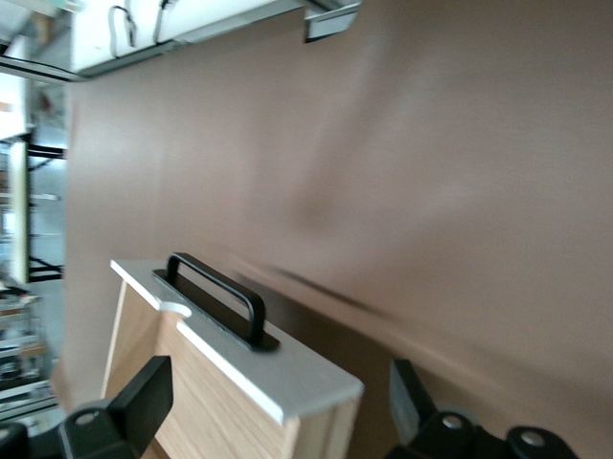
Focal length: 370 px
nearer item, the spot at (592, 405) vs the spot at (403, 110) - the spot at (592, 405)
measured depth of the spot at (301, 249) - 44cm
the spot at (388, 163)–the spot at (176, 75) distance - 49cm
